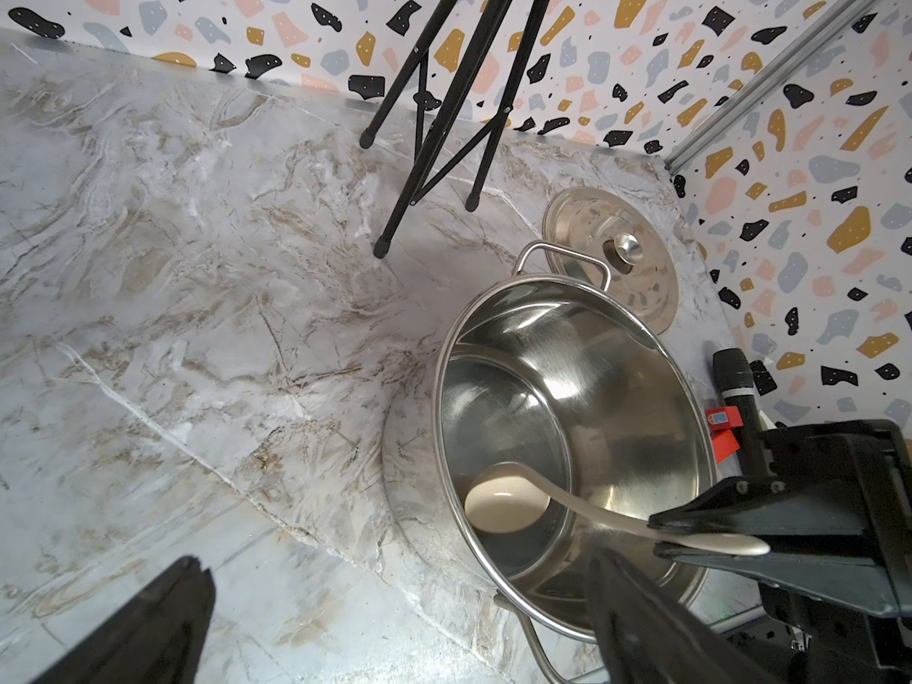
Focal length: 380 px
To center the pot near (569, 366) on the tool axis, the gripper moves 7.7 inches right and 4.8 inches down.
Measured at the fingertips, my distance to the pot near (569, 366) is 15.8 inches.
